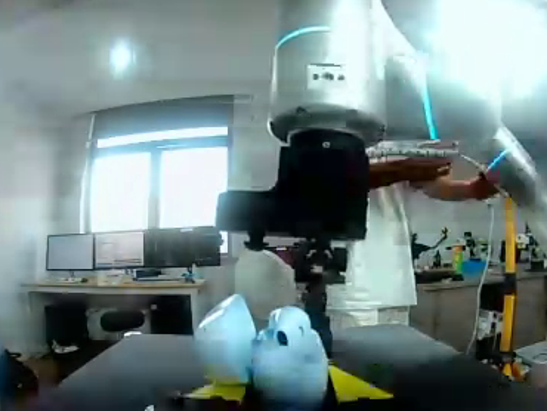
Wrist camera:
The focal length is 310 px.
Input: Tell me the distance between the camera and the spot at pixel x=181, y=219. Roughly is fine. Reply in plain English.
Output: I'd say 289 cm.
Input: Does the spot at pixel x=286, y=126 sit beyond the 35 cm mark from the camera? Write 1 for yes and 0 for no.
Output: 0
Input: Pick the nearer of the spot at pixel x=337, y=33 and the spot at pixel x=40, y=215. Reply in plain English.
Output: The spot at pixel x=337, y=33 is the nearer one.
